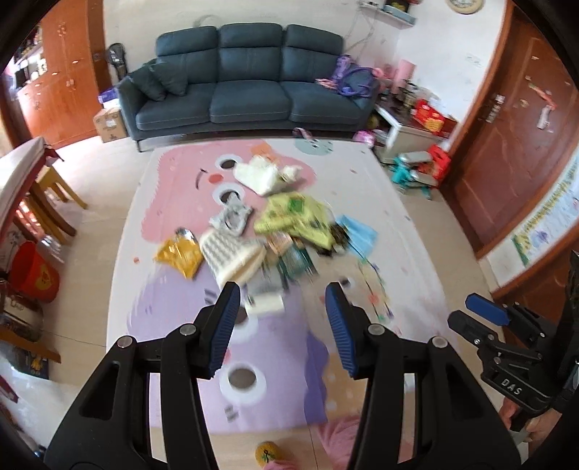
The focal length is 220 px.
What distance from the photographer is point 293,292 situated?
1.192 ft

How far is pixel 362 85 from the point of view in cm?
153.8

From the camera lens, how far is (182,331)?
0.238 feet

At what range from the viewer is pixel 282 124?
5.360 feet

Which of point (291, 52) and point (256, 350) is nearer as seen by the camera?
point (256, 350)

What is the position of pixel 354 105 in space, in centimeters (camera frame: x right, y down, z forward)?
(61.2, -105.7, 165.4)

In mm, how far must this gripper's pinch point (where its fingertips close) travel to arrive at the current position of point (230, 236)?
232

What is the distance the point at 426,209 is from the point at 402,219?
4.858 ft

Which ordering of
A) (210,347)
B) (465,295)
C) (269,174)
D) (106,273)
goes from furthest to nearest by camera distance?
(465,295) → (106,273) → (269,174) → (210,347)

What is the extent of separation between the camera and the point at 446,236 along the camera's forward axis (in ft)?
4.86

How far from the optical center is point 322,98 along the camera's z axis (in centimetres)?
157.9

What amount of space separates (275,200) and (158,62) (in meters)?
2.10

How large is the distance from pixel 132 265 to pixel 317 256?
1.163ft

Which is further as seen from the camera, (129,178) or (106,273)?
(129,178)

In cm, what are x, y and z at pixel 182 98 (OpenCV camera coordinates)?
(-76.8, -98.6, 138.3)

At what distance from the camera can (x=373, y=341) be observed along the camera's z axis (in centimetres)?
7.2

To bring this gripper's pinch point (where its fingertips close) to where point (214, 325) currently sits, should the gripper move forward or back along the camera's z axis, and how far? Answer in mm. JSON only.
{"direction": "back", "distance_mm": 54}

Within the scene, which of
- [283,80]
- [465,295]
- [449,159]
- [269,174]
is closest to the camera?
[269,174]

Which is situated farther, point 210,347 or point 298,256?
point 298,256

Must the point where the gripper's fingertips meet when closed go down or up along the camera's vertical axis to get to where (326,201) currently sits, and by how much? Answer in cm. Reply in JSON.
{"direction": "up", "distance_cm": 9.5}

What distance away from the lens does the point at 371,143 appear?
168.1 cm

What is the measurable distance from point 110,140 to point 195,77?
3.459ft

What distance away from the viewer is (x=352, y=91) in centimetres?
162.0

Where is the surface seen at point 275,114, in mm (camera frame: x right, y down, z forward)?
(-53, -855, 1535)

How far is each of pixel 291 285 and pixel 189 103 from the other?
1586mm

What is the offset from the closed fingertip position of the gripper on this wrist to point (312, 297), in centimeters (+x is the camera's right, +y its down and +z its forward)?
(5.0, 8.2, 23.1)

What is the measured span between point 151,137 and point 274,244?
1677 mm
